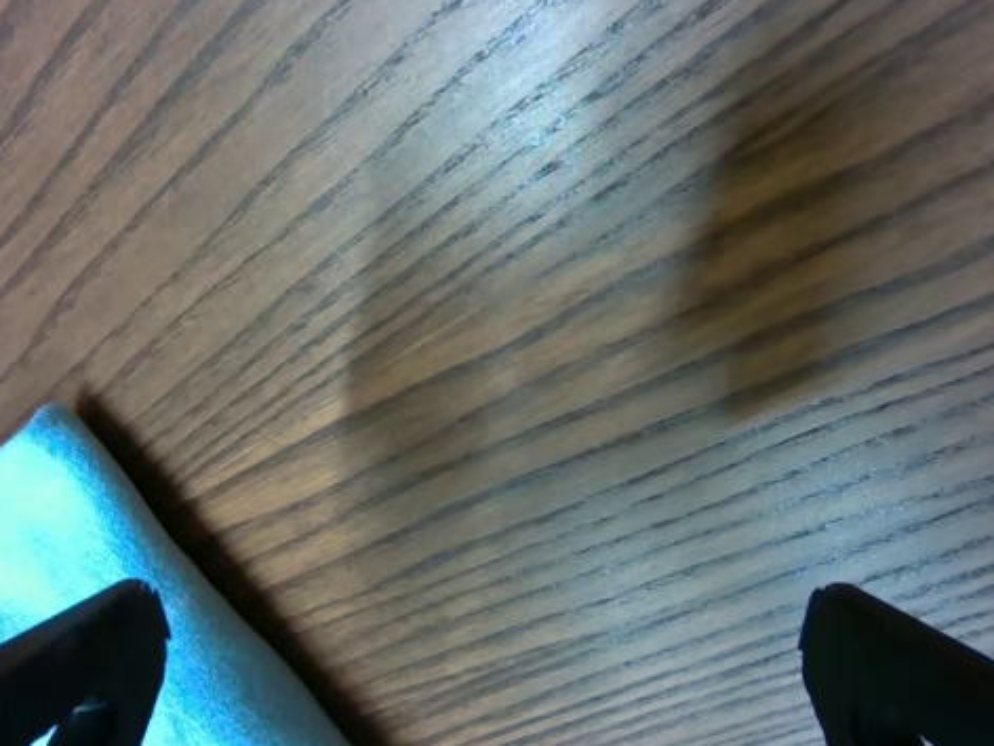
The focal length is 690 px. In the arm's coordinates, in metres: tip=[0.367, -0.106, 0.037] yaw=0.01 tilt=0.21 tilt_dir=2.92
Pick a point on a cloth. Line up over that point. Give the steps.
Cloth: pixel (47, 529)
Where the gripper would land: (528, 462)
Offset right in the picture ≈ -0.103 m
Offset up in the picture ≈ -0.021 m
Picture right, in the arm's axes = (cos(yaw), sin(yaw)) = (cos(0.01), sin(0.01)) = (1.000, 0.010)
Picture up, in the arm's axes = (-sin(yaw), cos(yaw)) = (-0.010, 1.000)
Move = offset right × picture right + offset up × picture up = -0.103 × (1.000, 0.010) + (-0.021) × (-0.010, 1.000) = (-0.103, -0.022) m
New position = tip + move = (0.367, -0.106) + (-0.103, -0.022) = (0.264, -0.128) m
Distance to move = √((-0.103)² + (-0.022)²) = 0.105 m
Lined up to begin with (within 0.02 m)? 0.105 ≥ 0.02, so no
